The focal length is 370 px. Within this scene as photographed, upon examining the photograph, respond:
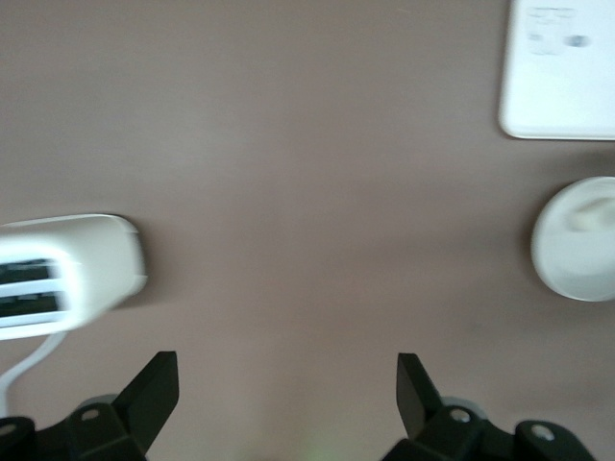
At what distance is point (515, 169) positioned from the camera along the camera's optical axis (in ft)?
1.906

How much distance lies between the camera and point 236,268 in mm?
602

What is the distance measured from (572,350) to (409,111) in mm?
497

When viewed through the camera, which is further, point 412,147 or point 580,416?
point 580,416

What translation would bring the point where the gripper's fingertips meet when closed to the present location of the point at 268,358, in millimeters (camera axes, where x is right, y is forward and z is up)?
(-61, 468, -149)

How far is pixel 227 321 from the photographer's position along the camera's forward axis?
61.9cm

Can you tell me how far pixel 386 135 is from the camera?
568 millimetres

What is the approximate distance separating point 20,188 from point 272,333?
1.497ft

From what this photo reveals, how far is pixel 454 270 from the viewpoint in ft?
1.999

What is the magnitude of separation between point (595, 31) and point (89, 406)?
0.737 m

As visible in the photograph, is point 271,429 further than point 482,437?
Yes

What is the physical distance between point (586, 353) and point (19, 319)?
0.866 metres

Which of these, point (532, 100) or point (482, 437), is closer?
point (482, 437)

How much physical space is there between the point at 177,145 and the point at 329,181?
23.8 cm

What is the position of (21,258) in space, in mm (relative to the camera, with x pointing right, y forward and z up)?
(-344, 440, -29)

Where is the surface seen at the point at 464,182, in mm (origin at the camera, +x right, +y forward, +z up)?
(242, 583, 81)

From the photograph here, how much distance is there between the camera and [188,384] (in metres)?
0.639

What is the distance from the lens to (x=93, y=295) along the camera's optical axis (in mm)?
472

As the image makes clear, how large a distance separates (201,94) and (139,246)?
256mm

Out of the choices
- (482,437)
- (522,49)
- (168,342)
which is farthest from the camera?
(168,342)

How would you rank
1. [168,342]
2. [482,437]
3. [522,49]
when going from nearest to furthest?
[482,437] → [522,49] → [168,342]

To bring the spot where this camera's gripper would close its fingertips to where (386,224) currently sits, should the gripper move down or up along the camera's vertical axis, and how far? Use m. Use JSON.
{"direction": "up", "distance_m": 0.079}

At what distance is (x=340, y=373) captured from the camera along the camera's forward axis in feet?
2.098

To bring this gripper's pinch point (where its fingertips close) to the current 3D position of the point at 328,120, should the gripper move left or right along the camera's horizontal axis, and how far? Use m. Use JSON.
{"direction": "right", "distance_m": 0.037}

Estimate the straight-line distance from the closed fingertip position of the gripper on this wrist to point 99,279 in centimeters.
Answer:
41.4

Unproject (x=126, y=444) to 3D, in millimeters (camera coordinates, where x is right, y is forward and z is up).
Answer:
(-44, 87, -50)

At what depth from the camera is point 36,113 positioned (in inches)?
21.76
